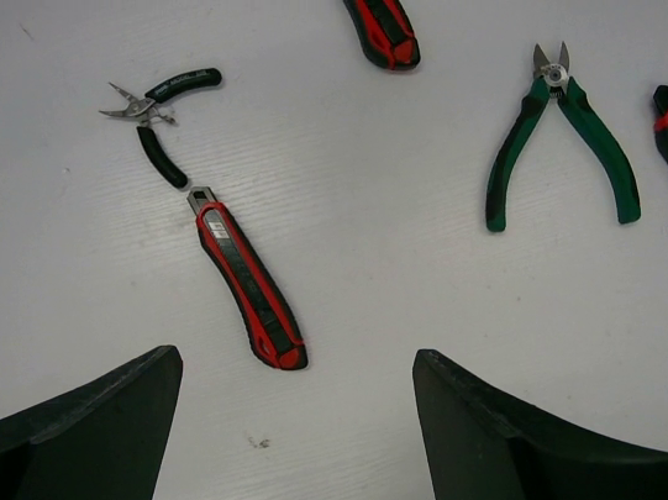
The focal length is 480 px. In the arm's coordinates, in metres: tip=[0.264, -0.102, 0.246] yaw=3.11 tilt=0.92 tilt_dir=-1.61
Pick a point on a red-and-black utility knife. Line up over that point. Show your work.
Red-and-black utility knife: pixel (273, 332)
Spot straight below the gripper: (301, 335)
Offset right in the picture ≈ -0.021 m
Offset up in the picture ≈ 0.002 m
Picture right, in the arm's axes = (cos(yaw), sin(yaw)) = (cos(3.11), sin(3.11)) = (-1.000, 0.032)
Picture up, in the arm's axes = (-sin(yaw), cos(yaw)) = (-0.032, -1.000)
Move = offset right × picture right + offset up × picture up = -0.021 × (-1.000, 0.032) + 0.002 × (-0.032, -1.000) = (0.021, -0.003) m
Goal = tip + move = (0.264, -0.102) + (0.021, -0.003) = (0.285, -0.105) m
Length of the move = √(0.021² + (-0.003)²) = 0.021 m
Lined up to begin with (within 0.02 m)? 0.021 ≥ 0.02, so no
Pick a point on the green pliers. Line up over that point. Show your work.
Green pliers: pixel (553, 80)
Spot straight below the gripper: (301, 335)
Offset right in the picture ≈ 0.191 m
Offset up in the picture ≈ 0.197 m
Picture right, in the arm's axes = (cos(yaw), sin(yaw)) = (cos(3.11), sin(3.11)) = (-1.000, 0.032)
Picture up, in the arm's axes = (-sin(yaw), cos(yaw)) = (-0.032, -1.000)
Move = offset right × picture right + offset up × picture up = 0.191 × (-1.000, 0.032) + 0.197 × (-0.032, -1.000) = (-0.197, -0.191) m
Goal = tip + move = (0.264, -0.102) + (-0.197, -0.191) = (0.067, -0.293) m
Length of the move = √((-0.197)² + (-0.191)²) = 0.274 m
Lined up to begin with (within 0.02 m)? 0.274 ≥ 0.02, so no
